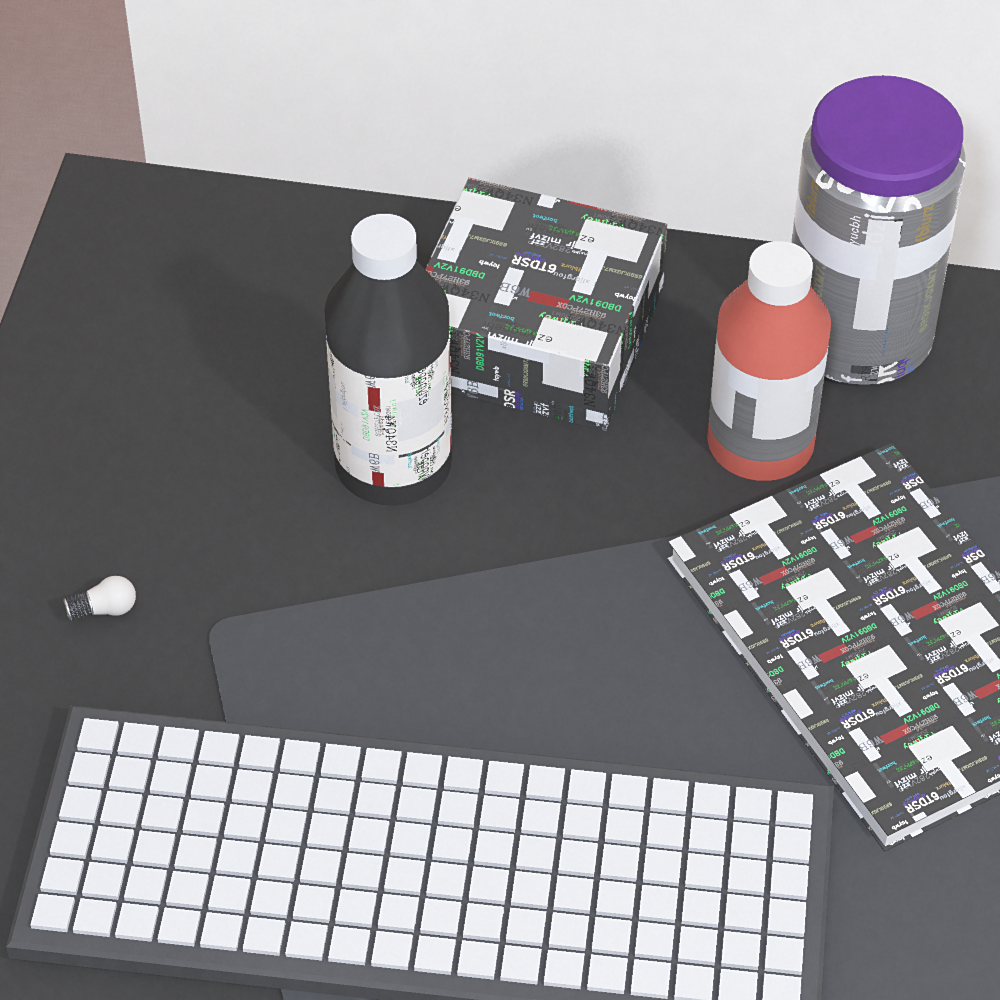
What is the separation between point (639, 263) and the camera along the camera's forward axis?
145.9cm

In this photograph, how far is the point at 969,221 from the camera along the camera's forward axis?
172.5 cm

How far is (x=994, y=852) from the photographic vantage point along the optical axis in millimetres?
1295

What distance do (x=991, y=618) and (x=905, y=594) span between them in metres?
0.042

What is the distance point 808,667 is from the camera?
1342 millimetres

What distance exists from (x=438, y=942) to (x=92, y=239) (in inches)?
19.17

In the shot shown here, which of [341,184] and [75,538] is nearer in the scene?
[75,538]

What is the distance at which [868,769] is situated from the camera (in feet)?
4.284

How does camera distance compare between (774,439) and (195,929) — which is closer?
(195,929)

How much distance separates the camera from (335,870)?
1268 millimetres

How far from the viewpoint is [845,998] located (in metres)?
1.247

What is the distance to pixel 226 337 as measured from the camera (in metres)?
1.495

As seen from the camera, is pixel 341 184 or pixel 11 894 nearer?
pixel 11 894

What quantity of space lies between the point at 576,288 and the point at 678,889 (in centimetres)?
33.8

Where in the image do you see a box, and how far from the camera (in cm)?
[546,299], 144.3 cm

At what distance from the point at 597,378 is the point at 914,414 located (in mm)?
170

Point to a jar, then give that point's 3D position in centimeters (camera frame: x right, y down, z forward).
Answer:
(879, 220), at (18.4, -13.5, 137.3)

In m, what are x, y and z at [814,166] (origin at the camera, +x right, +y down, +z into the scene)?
(0.154, -0.163, 1.384)

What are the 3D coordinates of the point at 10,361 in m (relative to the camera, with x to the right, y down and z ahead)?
(-0.256, -0.073, 1.484)
